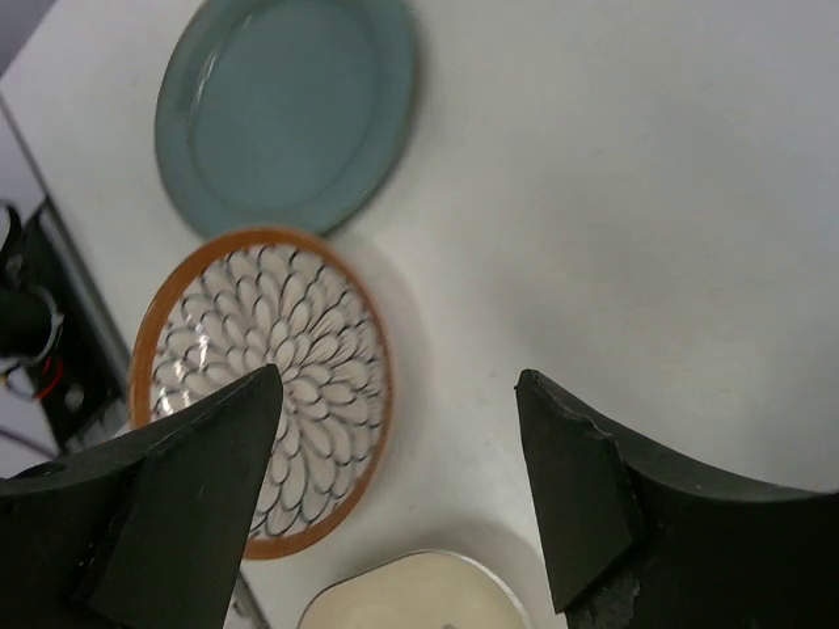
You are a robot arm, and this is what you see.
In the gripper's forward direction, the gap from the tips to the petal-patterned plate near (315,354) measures 11.5 cm.
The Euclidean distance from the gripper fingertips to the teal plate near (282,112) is 29.0 cm.
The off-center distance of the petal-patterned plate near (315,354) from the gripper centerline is 6.3 cm to the left.
